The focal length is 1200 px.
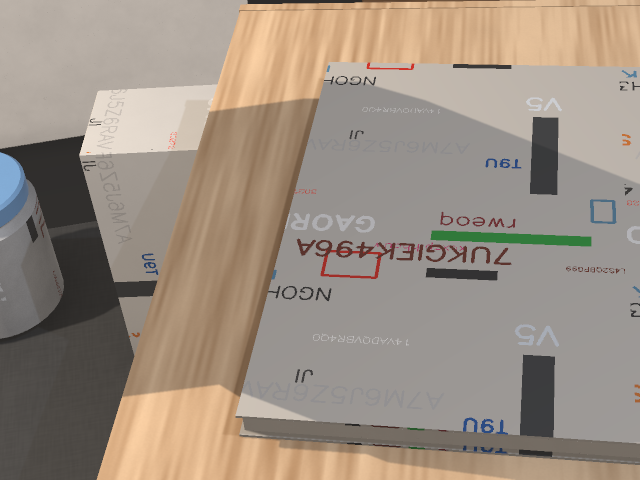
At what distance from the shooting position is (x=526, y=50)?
21.57 inches

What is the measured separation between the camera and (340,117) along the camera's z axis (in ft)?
1.65

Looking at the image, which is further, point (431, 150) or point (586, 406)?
point (431, 150)

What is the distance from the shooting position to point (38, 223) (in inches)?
30.01

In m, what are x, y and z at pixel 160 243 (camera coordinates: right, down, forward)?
(-0.091, 0.002, 0.686)

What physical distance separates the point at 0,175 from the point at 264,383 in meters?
0.41

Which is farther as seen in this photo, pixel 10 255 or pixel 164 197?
pixel 10 255

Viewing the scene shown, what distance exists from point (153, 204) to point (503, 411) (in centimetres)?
33.3

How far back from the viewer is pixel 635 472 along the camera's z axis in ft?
1.22

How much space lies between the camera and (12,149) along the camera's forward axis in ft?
6.78

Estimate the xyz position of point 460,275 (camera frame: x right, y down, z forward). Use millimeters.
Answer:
(50, 13, 427)

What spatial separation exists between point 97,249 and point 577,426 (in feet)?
1.75

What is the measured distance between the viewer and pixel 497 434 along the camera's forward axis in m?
0.37

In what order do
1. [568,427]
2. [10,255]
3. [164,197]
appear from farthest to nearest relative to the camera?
[10,255], [164,197], [568,427]

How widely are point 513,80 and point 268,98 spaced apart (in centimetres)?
10.9

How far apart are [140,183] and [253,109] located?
0.478 ft

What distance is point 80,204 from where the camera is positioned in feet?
6.36

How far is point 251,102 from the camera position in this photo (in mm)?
536

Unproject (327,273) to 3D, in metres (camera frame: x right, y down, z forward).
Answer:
(0.003, 0.012, 0.433)

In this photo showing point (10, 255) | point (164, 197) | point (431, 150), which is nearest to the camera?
point (431, 150)

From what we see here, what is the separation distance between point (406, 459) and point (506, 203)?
119mm

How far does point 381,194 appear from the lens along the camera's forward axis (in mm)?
464
